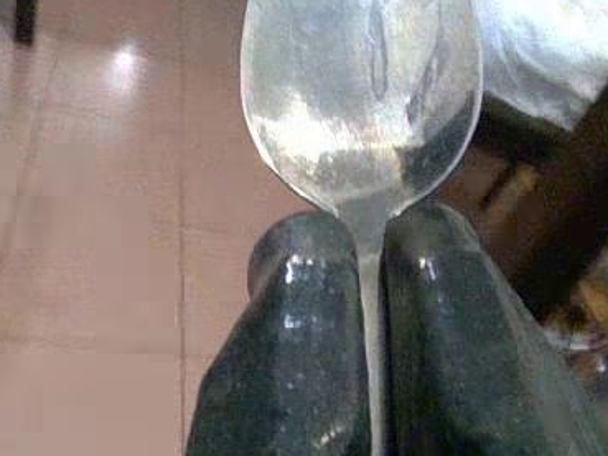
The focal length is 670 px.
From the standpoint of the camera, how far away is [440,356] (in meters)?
0.064

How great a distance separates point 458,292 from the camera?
2.77 inches

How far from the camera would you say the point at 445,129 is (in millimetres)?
112

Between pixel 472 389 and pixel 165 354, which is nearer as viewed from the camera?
pixel 472 389

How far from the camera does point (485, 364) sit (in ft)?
0.203

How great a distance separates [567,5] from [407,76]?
963 millimetres

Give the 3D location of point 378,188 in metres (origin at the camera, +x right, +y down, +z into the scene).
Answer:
(0.012, -0.007, 0.110)

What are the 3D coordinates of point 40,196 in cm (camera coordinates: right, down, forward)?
(-42.7, -5.1, 108.2)

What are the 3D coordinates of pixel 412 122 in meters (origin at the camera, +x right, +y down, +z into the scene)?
(0.018, -0.018, 0.111)

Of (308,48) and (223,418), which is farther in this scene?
(308,48)

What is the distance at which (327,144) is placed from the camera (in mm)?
113

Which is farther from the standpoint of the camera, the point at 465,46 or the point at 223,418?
the point at 465,46

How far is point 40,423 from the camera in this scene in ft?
2.728

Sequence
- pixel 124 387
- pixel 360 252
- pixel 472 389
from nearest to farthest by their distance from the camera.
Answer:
pixel 472 389, pixel 360 252, pixel 124 387

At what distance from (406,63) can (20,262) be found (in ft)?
3.185

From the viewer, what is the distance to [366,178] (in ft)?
0.363

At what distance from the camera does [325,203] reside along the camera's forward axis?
0.366 ft

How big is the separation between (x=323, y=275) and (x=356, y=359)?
11mm

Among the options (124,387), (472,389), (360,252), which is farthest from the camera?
(124,387)

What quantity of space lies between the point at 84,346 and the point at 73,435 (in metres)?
0.129

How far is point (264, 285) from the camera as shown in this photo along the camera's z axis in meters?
0.075

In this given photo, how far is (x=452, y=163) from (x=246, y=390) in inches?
2.49
